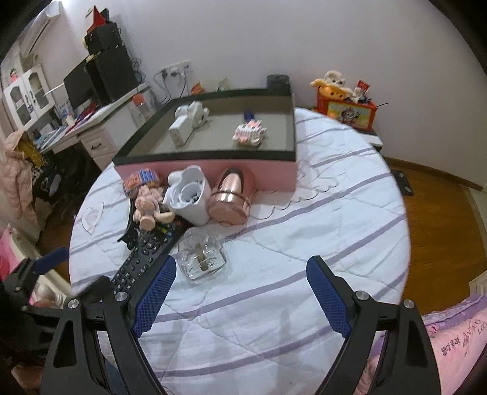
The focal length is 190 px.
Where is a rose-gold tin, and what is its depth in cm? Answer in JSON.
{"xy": [230, 197], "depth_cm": 18.9}
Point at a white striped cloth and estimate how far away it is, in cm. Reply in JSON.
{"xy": [304, 243], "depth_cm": 18.2}
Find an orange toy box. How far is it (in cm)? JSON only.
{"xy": [345, 111], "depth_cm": 77.8}
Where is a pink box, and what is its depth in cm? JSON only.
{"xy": [275, 172], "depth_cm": 20.8}
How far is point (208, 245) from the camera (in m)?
0.196
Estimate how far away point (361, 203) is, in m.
0.197
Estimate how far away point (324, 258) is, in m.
0.167
